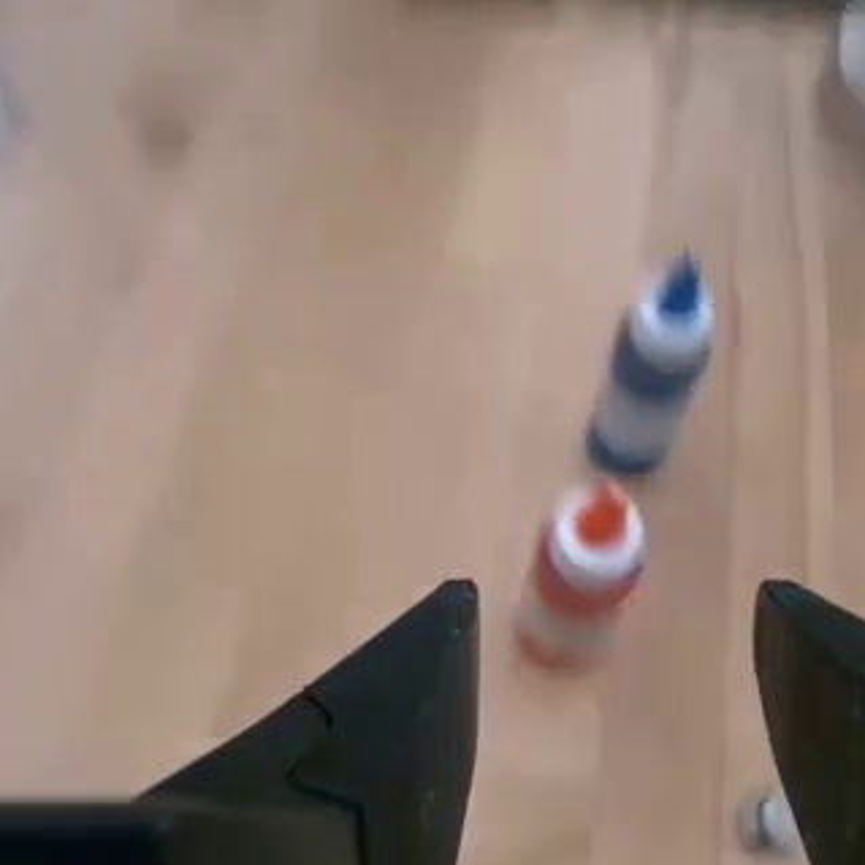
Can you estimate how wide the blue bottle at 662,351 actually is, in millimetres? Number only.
31
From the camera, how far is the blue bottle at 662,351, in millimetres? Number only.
306
